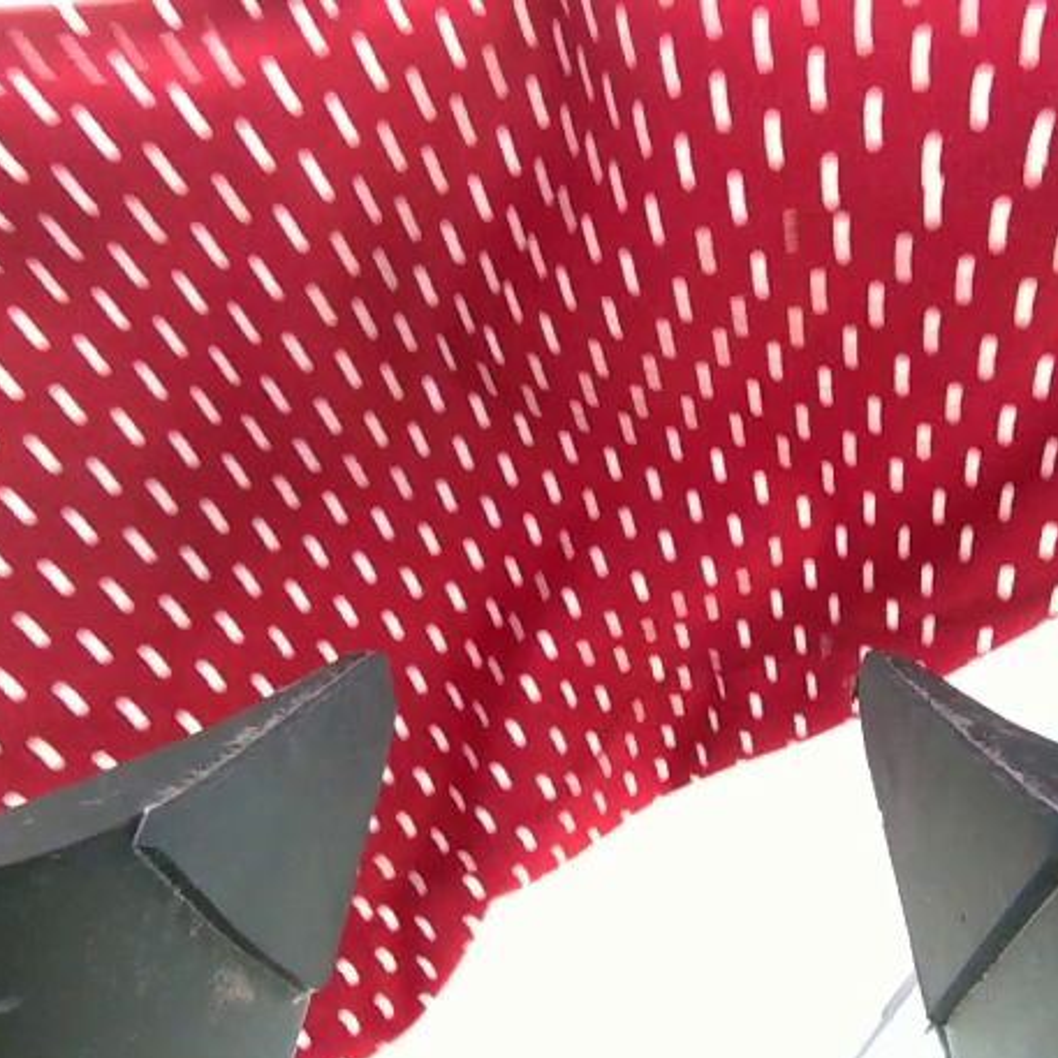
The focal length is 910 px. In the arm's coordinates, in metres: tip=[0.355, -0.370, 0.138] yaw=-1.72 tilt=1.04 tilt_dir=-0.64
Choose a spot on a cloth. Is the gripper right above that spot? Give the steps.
Cloth: pixel (623, 364)
Where the gripper would land: (378, 627)
Offset right in the image ≈ 0.053 m
Offset up in the image ≈ 0.068 m
Image right, in the arm's axes = (cos(yaw), sin(yaw)) = (cos(-1.72), sin(-1.72)) = (-0.149, -0.989)
Image up, in the arm's axes = (-sin(yaw), cos(yaw)) = (0.989, -0.149)
Move = offset right × image right + offset up × image up = 0.053 × (-0.149, -0.989) + 0.068 × (0.989, -0.149) = (0.059, -0.063) m
Target = tip + move = (0.355, -0.370) + (0.059, -0.063) = (0.414, -0.433) m
Length of the move = √(0.059² + (-0.063)²) = 0.086 m
Lined up (within 0.02 m)? 0.086 ≥ 0.02, so no
